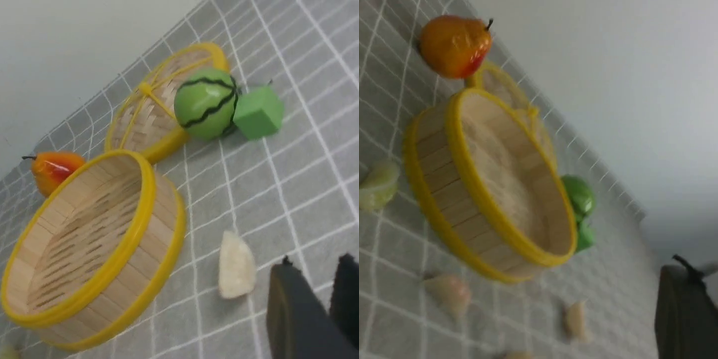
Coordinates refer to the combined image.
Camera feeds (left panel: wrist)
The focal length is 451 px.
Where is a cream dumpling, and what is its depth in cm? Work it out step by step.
Pixel: (235, 266)
Opposite edges: (218, 264), (256, 265)
Size in pixels = sqrt((256 - 218)^2 + (265 - 264)^2) = 38 px
Physical size ≈ 3.2 cm
Distance from the camera = focal length * physical size / size in pixels = 451 * 3.2 / 38 = 38.0 cm
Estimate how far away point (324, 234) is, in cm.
35.4
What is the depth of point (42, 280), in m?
0.542
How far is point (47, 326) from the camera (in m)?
0.441
